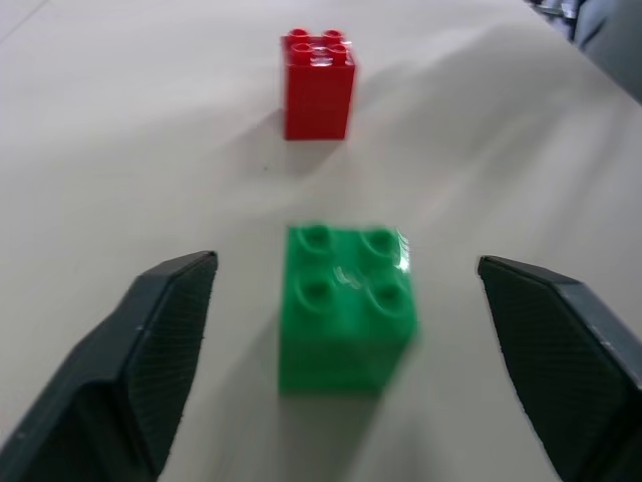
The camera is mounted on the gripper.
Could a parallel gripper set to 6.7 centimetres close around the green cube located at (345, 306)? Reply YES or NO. YES
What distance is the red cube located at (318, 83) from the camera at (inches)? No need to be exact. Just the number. 7
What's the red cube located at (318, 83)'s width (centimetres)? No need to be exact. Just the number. 3
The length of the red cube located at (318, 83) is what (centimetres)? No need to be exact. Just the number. 5
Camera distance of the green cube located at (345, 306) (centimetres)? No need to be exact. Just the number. 9
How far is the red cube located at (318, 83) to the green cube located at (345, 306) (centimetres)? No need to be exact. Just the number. 12
